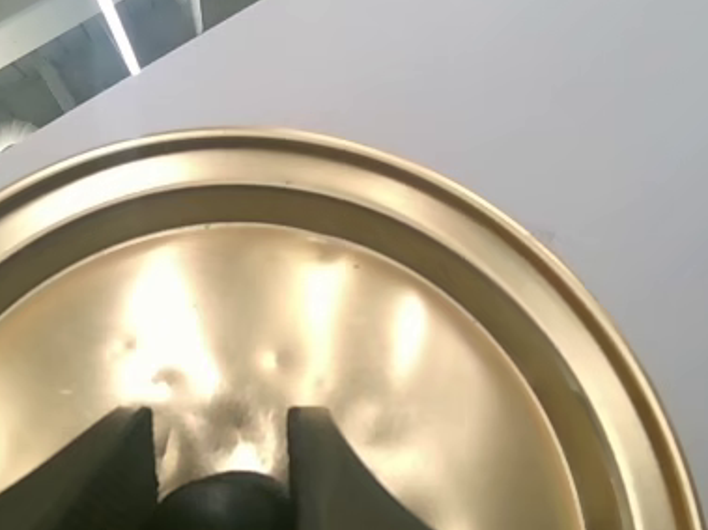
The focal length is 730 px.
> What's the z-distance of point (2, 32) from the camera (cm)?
~184.7 centimetres.
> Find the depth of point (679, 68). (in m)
~0.305 metres.
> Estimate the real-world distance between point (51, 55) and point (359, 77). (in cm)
~210.6 centimetres.
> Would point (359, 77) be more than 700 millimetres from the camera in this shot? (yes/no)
No.
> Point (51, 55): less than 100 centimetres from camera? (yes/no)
No.
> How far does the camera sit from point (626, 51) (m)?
~0.308 metres.
